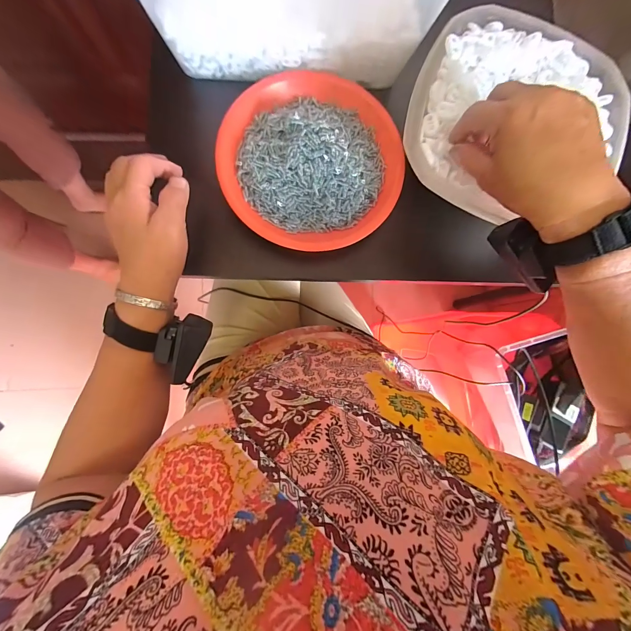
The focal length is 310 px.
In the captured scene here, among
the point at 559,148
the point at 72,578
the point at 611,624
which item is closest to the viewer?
the point at 611,624

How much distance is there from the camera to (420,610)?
0.135 meters

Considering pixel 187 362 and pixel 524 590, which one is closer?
pixel 524 590

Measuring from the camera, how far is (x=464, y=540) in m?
0.158

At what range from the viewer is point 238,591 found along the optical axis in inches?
5.75

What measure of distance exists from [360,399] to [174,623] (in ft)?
0.524

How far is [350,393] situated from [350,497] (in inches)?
3.43

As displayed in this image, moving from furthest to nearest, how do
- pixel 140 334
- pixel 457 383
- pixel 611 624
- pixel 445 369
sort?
pixel 445 369, pixel 457 383, pixel 140 334, pixel 611 624

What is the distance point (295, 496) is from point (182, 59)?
419mm

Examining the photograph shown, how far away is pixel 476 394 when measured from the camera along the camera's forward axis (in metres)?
0.641

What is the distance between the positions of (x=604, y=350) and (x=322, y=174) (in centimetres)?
29.2

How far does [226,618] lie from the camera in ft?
0.457

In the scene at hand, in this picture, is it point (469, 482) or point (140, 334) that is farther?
point (140, 334)

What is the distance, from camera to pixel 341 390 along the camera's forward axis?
0.263 meters

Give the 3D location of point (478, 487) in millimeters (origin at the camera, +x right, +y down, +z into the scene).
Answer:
(95, 100, 178)

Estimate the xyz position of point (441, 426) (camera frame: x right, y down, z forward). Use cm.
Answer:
(8.9, 7.8, 21.6)

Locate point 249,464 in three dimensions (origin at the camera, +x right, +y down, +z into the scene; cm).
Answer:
(-4.3, 9.6, 19.6)

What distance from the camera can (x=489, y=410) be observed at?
2.104 ft

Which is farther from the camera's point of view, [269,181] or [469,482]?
[269,181]

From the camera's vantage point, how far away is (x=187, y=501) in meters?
0.182

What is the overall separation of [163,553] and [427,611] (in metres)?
0.133

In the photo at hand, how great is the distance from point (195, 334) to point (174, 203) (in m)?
0.123

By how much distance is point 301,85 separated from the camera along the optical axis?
33.4 centimetres
